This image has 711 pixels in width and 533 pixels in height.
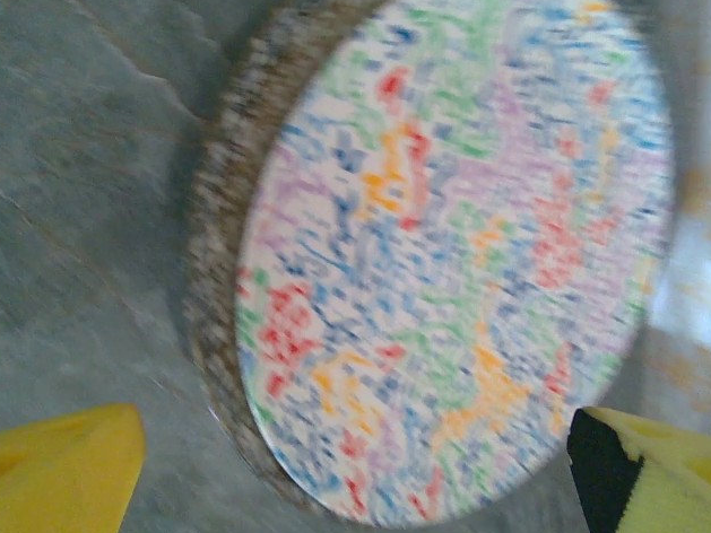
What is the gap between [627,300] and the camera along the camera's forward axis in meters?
0.262

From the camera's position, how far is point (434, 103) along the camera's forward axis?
0.549 ft

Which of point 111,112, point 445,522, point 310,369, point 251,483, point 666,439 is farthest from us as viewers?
point 445,522

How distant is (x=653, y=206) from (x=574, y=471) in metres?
0.217

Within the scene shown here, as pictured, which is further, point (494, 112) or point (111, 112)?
point (494, 112)

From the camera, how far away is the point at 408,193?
0.173 metres

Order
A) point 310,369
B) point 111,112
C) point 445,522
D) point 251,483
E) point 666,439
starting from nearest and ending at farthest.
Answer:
point 666,439
point 111,112
point 310,369
point 251,483
point 445,522

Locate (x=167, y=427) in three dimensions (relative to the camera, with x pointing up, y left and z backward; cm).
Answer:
(-6.0, 7.0, -16.4)

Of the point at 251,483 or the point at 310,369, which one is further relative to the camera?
the point at 251,483

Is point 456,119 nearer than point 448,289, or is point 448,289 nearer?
point 456,119

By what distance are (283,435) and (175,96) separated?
12.1 cm

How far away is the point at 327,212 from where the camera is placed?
6.12 inches

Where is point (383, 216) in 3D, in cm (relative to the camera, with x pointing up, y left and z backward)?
(1.9, -1.1, -16.9)

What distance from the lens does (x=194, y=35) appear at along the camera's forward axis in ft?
0.449

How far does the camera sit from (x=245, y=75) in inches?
4.86

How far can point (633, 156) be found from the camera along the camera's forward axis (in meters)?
0.232

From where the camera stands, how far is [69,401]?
14.5 cm

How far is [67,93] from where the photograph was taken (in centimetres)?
12.4

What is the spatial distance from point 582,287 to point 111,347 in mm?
226

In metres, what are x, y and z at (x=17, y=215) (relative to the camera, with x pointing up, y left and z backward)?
(0.015, 0.098, -0.126)

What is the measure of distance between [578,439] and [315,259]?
9.8cm

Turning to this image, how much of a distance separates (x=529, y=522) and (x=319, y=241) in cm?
29.0

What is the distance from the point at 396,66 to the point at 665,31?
0.657 feet
